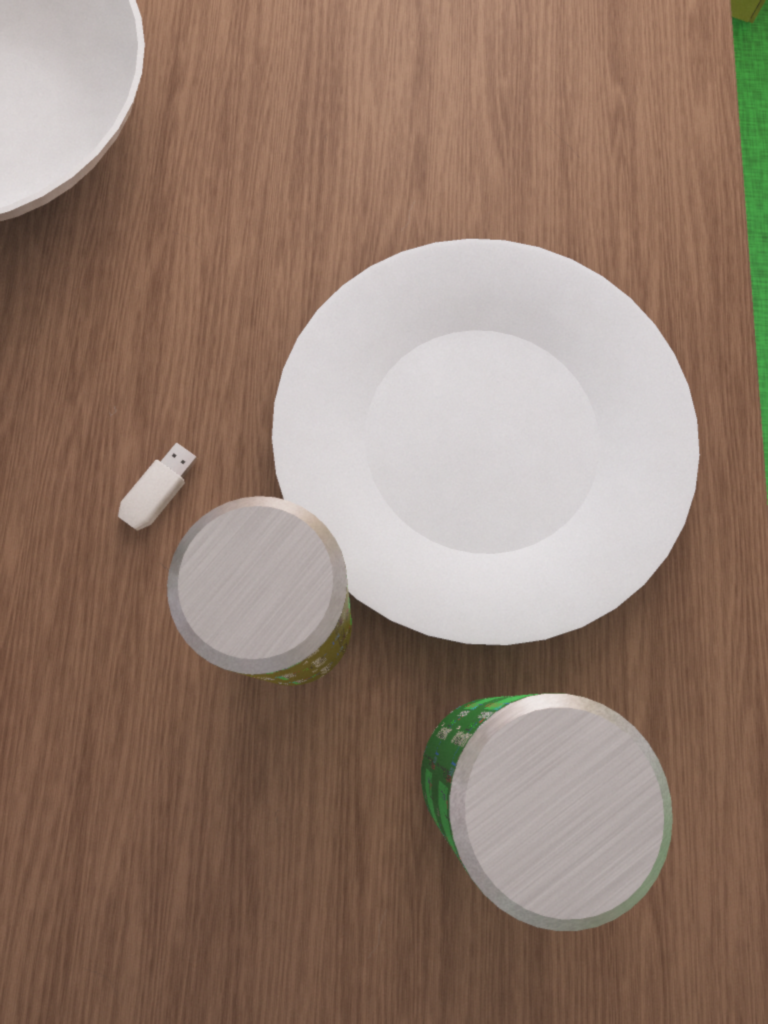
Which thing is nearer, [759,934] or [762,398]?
[759,934]

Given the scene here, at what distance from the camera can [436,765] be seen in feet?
0.93

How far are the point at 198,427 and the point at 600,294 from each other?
20.6 centimetres

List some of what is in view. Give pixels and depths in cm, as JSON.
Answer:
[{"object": "plate", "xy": [488, 440], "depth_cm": 38.1}]

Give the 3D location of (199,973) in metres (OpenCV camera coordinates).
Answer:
(-0.076, 0.190, 0.326)

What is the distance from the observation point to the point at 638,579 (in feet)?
1.16

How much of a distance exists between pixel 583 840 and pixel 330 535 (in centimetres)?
11.4

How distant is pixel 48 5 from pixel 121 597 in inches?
12.58

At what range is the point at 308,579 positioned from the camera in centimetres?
23.1

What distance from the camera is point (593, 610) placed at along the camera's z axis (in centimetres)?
34.9

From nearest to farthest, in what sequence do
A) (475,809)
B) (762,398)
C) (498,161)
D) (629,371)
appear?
1. (475,809)
2. (629,371)
3. (498,161)
4. (762,398)

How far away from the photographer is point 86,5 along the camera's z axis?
0.41 metres

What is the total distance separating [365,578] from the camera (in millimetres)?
352

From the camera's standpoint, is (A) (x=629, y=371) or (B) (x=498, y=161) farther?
(B) (x=498, y=161)

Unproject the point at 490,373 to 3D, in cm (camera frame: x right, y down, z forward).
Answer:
(5.2, -6.8, 38.9)

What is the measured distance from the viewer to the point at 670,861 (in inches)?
13.44

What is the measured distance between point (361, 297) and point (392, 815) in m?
0.24

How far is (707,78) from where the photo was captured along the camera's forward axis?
439 mm
